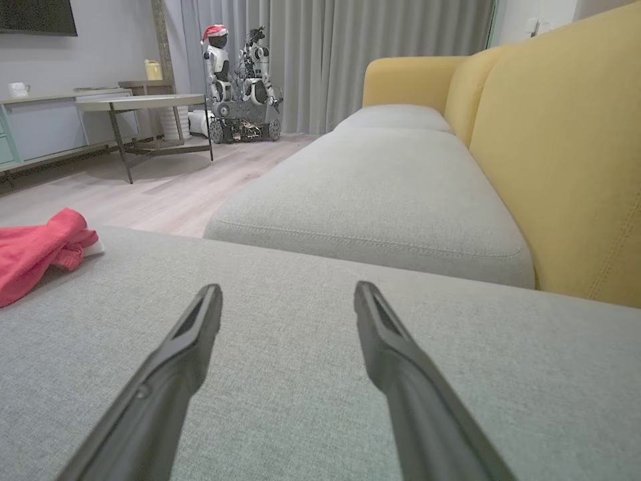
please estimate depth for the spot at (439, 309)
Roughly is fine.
0.29 meters
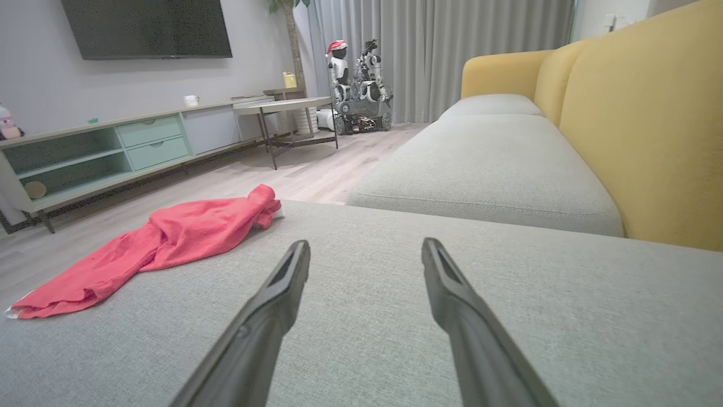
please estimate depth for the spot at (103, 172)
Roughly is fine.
1.73 meters
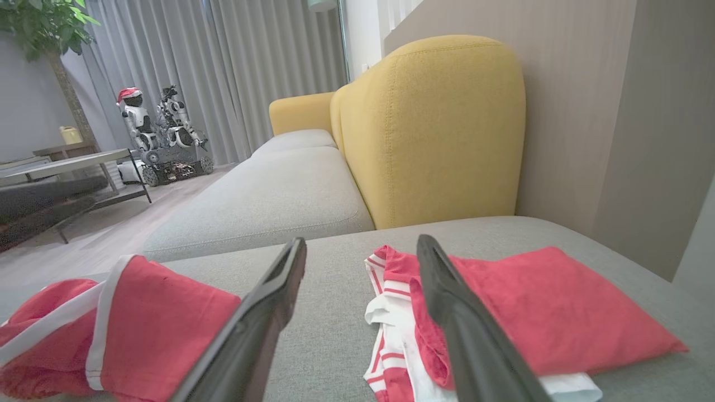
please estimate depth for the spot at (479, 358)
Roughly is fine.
0.06 meters
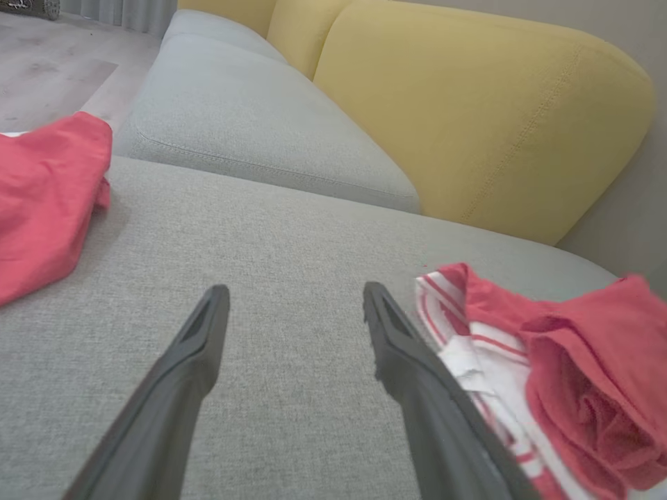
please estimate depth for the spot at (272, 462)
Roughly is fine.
0.14 meters
